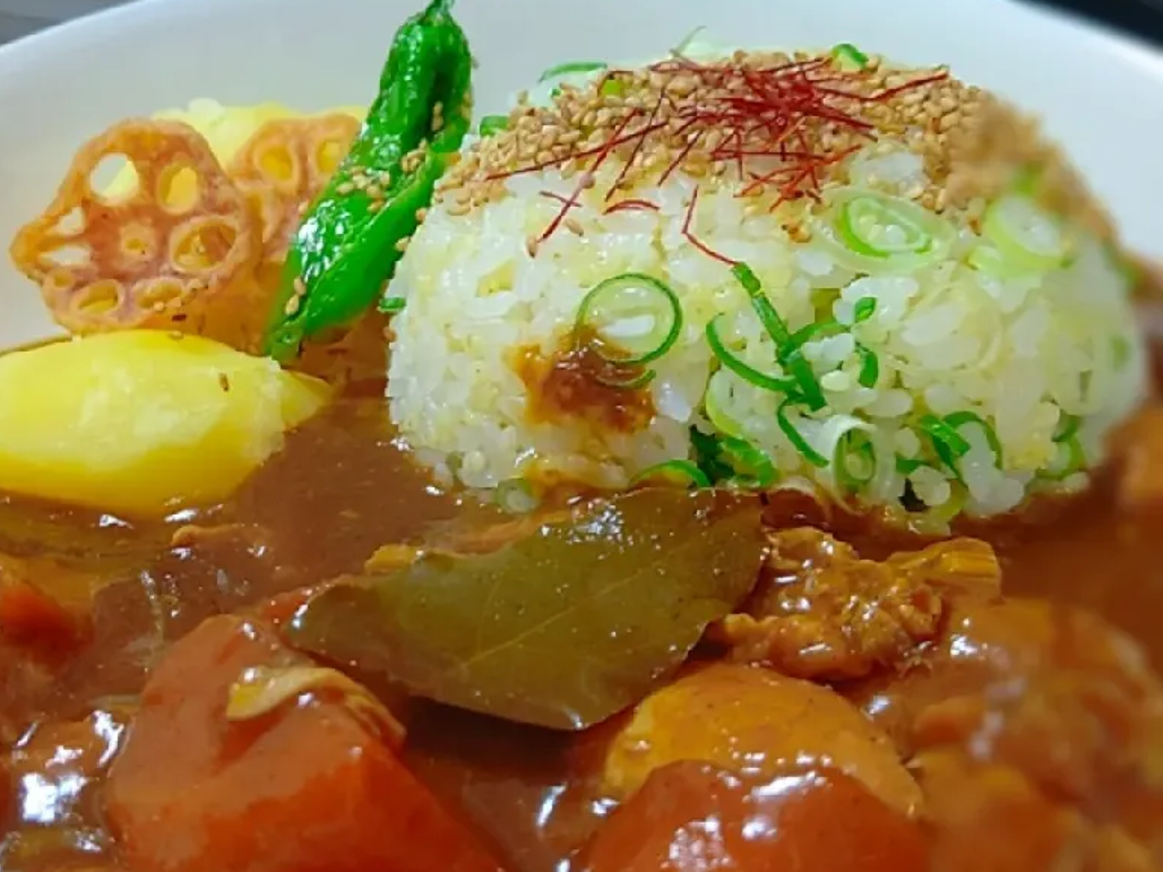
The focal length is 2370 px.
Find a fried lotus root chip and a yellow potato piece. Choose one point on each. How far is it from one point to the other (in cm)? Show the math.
Fried lotus root chip: at (144, 236), depth ≈ 34.1 cm
Yellow potato piece: at (119, 420), depth ≈ 31.4 cm
Offset across the image ≈ 2.6 cm
Depth offset = 34.1 − 31.4 = 2.7 cm
Distance = √(offset across the image² + depth offset²) = √(2.6² + 2.7²) = 3.7 cm
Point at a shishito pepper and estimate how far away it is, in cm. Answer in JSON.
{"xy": [379, 178], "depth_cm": 34.9}
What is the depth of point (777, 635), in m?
0.276
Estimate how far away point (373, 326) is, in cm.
34.7
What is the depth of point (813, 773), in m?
0.251
